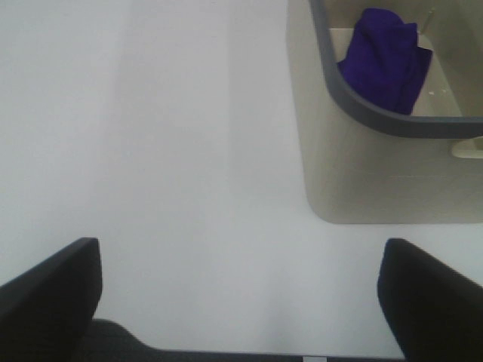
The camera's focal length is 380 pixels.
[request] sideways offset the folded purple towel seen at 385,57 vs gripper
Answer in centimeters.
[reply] right by 18 cm
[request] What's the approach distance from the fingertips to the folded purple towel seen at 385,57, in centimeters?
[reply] about 37 cm
